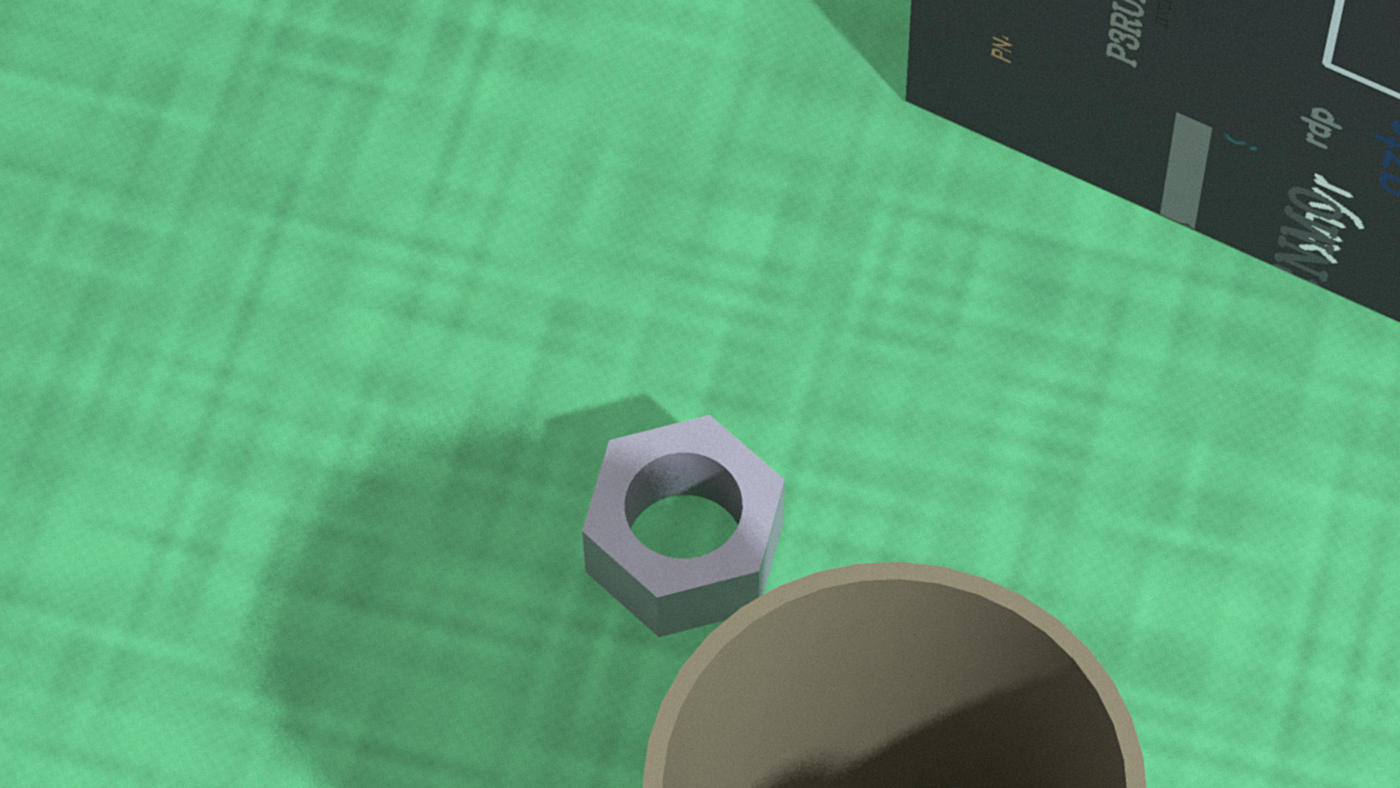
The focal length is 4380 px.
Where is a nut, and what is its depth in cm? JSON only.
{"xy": [676, 472], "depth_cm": 78.3}
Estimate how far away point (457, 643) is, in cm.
77.8
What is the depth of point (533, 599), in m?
0.782
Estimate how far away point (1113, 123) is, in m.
0.798
